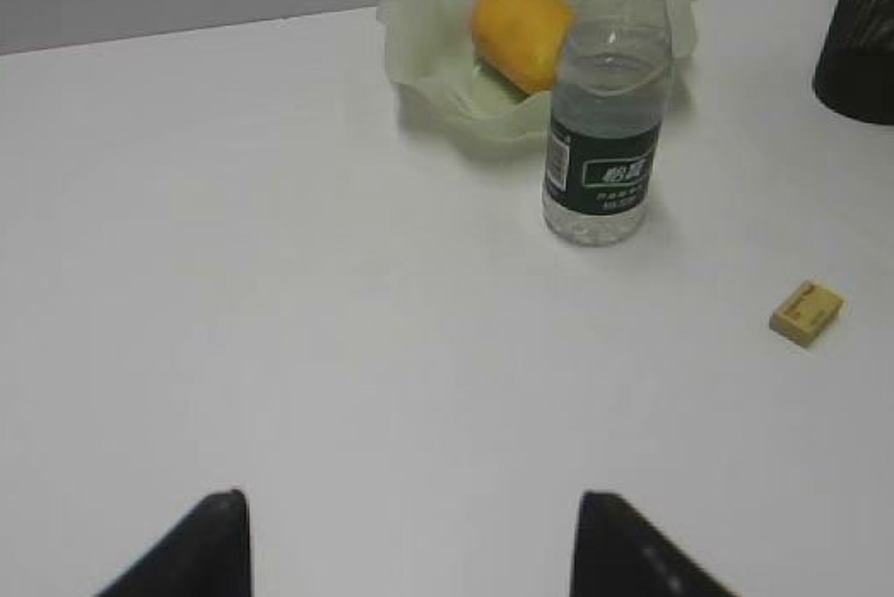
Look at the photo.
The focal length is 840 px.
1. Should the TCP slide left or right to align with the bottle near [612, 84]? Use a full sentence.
The bottle near [612, 84] is positioned to the gripper's right.
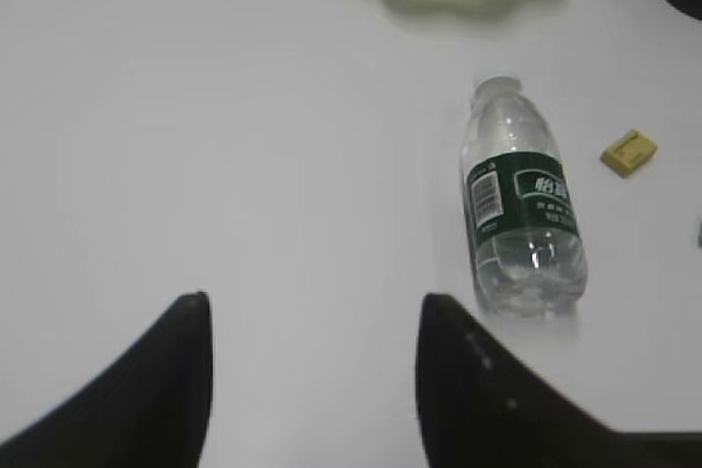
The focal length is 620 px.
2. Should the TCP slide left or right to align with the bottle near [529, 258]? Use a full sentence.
The bottle near [529, 258] is positioned to the gripper's right.
